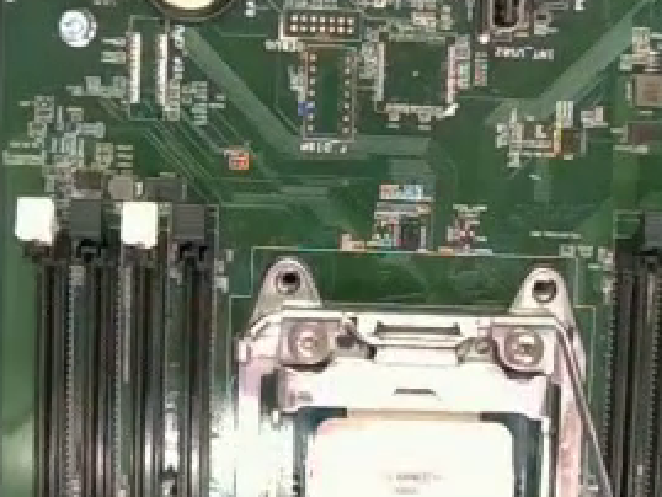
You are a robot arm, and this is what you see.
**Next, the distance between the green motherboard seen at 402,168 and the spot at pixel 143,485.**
90 millimeters

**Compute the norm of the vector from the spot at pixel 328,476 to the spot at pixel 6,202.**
91 millimeters

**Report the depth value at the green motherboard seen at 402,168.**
214 millimeters

